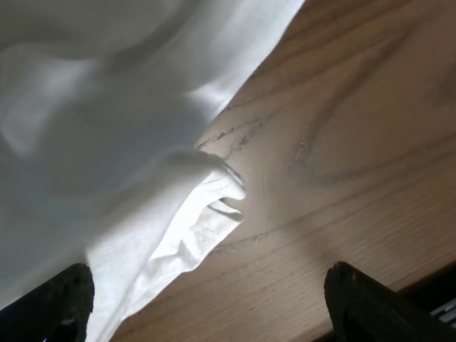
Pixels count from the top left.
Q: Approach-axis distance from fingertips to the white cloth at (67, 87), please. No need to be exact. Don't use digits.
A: Six centimetres.
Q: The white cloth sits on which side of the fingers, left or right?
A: Left.
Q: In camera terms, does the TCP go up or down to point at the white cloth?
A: Up.
